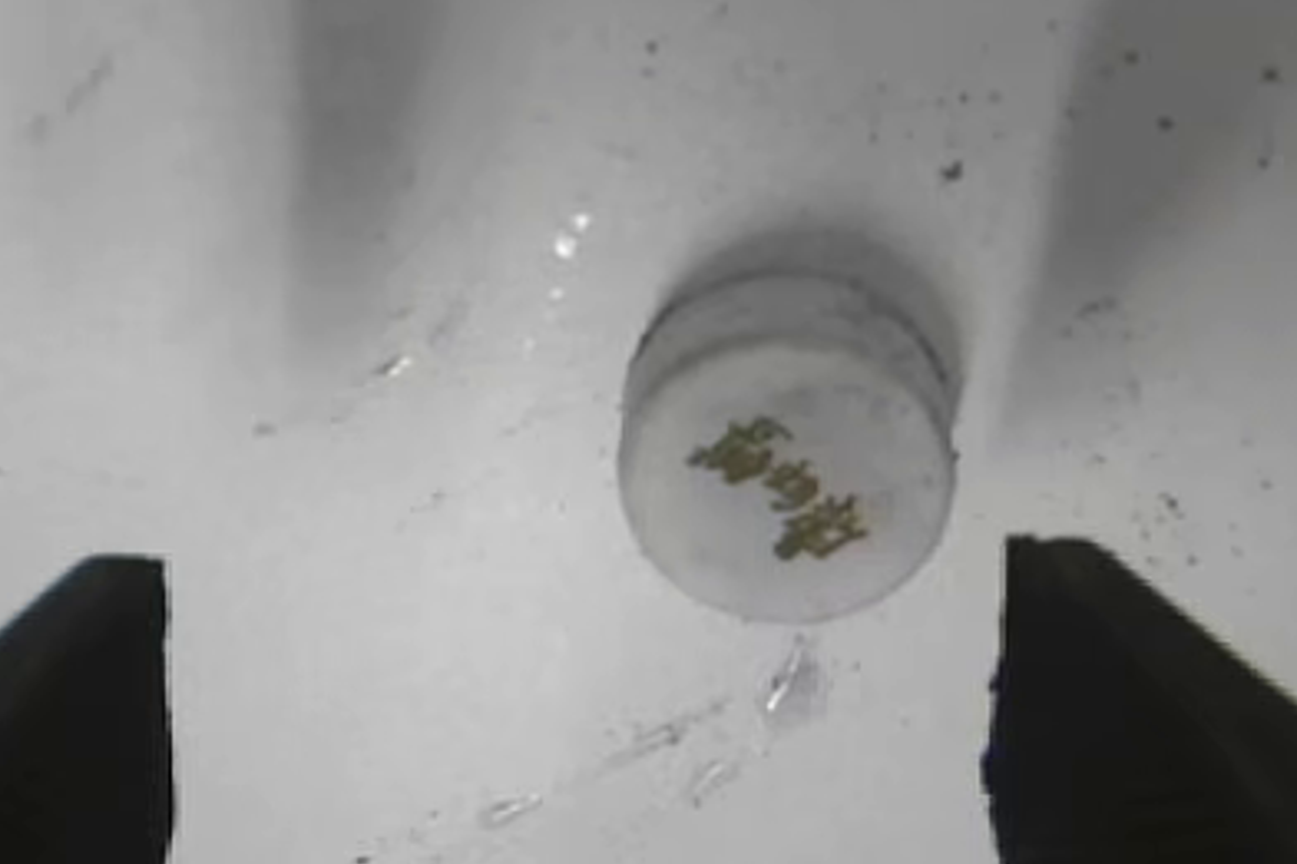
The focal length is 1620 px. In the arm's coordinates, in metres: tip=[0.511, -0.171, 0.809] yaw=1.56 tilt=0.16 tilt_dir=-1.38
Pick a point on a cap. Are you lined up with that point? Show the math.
Cap: at (792, 448)
Where the gripper would land: (622, 513)
Gap right in the picture ≈ 0.015 m
Gap up in the picture ≈ 0.007 m
Picture right, in the arm's axes = (cos(yaw), sin(yaw)) = (cos(1.56), sin(1.56)) = (0.011, 1.000)
Picture up, in the arm's axes = (-sin(yaw), cos(yaw)) = (-1.000, 0.011)
Move = gap right · picture right + gap up · picture up = 0.015 · (0.011, 1.000) + 0.007 · (-1.000, 0.011) = (-0.007, 0.015) m
Target = tip + move = (0.511, -0.171) + (-0.007, 0.015) = (0.504, -0.156) m
Distance to move = √((-0.007)² + 0.015²) = 0.017 m
Lined up (within 0.02 m)? 0.017 < 0.02, so yes
